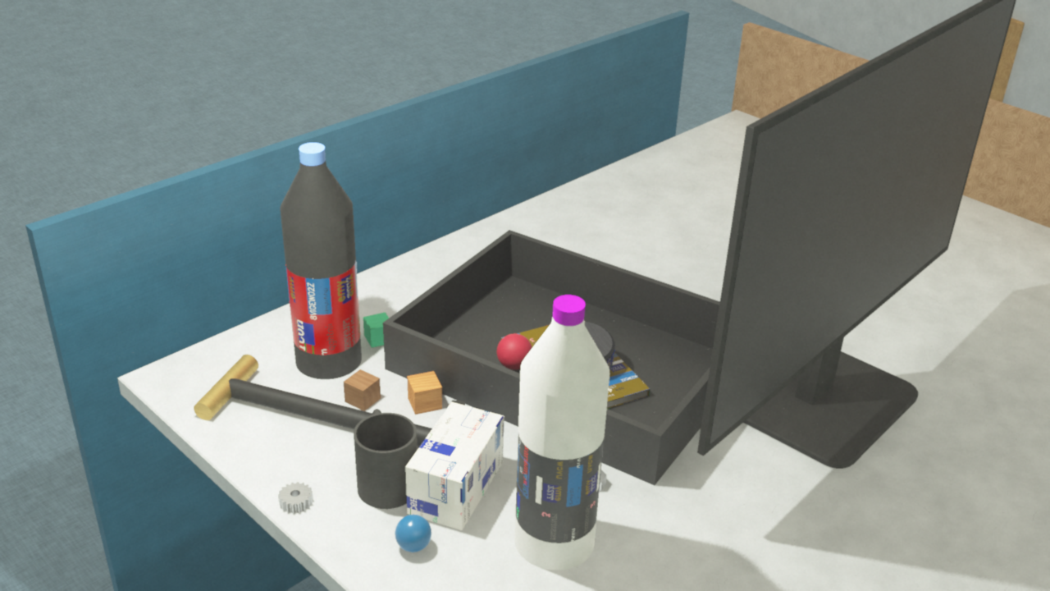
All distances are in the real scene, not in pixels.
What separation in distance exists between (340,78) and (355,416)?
3114 millimetres

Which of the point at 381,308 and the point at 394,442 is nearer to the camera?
the point at 394,442

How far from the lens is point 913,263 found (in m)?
1.481

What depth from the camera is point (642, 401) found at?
1.428m

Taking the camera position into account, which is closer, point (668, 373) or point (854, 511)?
point (854, 511)

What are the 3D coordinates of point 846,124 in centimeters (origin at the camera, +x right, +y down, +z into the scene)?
(32.8, -17.4, 113.2)

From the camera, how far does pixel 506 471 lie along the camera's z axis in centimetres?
131.3

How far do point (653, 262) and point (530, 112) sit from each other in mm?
466

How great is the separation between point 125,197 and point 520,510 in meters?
0.746

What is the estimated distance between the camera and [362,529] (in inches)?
48.24

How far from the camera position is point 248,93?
4116 mm

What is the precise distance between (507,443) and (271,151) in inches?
24.33

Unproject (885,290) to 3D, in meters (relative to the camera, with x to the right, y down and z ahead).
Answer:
(0.466, -0.007, 1.435)

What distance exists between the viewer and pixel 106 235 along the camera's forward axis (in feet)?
5.004

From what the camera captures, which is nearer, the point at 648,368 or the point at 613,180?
the point at 648,368

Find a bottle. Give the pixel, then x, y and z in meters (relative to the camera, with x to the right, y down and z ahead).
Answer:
[560,442], at (0.035, 0.144, 1.088)

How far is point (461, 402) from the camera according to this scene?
139.9cm

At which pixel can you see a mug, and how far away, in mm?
(383, 467), 1220 mm

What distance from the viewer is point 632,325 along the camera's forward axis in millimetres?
1575
